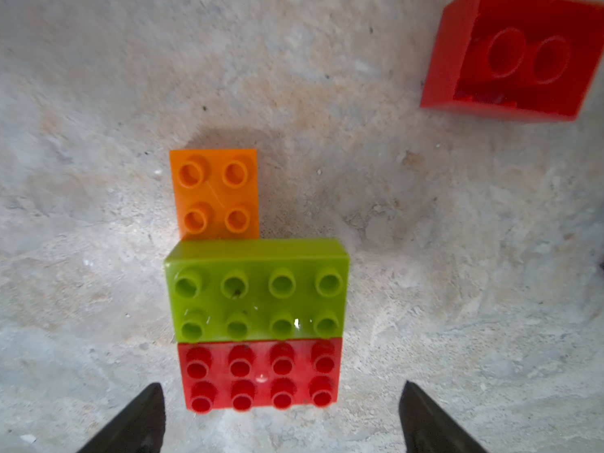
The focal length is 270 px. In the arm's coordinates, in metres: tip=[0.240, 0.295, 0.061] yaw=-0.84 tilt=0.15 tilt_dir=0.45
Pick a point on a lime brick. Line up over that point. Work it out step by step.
Lime brick: pixel (256, 293)
Going straight down, the gripper lands at: (279, 368)
Gap right in the image ≈ -0.008 m
Gap up in the image ≈ 0.030 m
Image right, in the arm's axes = (cos(yaw), sin(yaw)) = (cos(-0.84), sin(-0.84)) = (0.667, -0.745)
Image up, in the arm's axes = (-sin(yaw), cos(yaw)) = (0.745, 0.667)
Move = gap right × image right + gap up × image up = -0.008 × (0.667, -0.745) + 0.030 × (0.745, 0.667) = (0.017, 0.026) m
Target = tip + move = (0.240, 0.295) + (0.017, 0.026) = (0.257, 0.321) m
Distance to move = √(0.017² + 0.026²) = 0.031 m
Already lined up (within 0.02 m)? 0.031 ≥ 0.02, so no
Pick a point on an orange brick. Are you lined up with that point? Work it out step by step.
Orange brick: pixel (214, 191)
Going straight down, the gripper lands at: (279, 368)
Gap right in the image ≈ -0.025 m
Gap up in the image ≈ 0.061 m
Image right, in the arm's axes = (cos(yaw), sin(yaw)) = (cos(-0.84), sin(-0.84)) = (0.667, -0.745)
Image up, in the arm's axes = (-sin(yaw), cos(yaw)) = (0.745, 0.667)
Move = gap right × image right + gap up × image up = -0.025 × (0.667, -0.745) + 0.061 × (0.745, 0.667) = (0.029, 0.059) m
Target = tip + move = (0.240, 0.295) + (0.029, 0.059) = (0.269, 0.354) m
Distance to move = √(0.029² + 0.059²) = 0.066 m
Lined up (within 0.02 m)? 0.066 ≥ 0.02, so no
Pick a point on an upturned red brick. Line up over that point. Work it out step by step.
Upturned red brick: pixel (516, 52)
Going straight down, the gripper lands at: (279, 368)
Gap right in the image ≈ 0.080 m
Gap up in the image ≈ 0.104 m
Image right, in the arm's axes = (cos(yaw), sin(yaw)) = (cos(-0.84), sin(-0.84)) = (0.667, -0.745)
Image up, in the arm's axes = (-sin(yaw), cos(yaw)) = (0.745, 0.667)
Move = gap right × image right + gap up × image up = 0.080 × (0.667, -0.745) + 0.104 × (0.745, 0.667) = (0.131, 0.010) m
Target = tip + move = (0.240, 0.295) + (0.131, 0.010) = (0.371, 0.305) m
Distance to move = √(0.131² + 0.010²) = 0.131 m
Already lined up (within 0.02 m)? 0.131 ≥ 0.02, so no
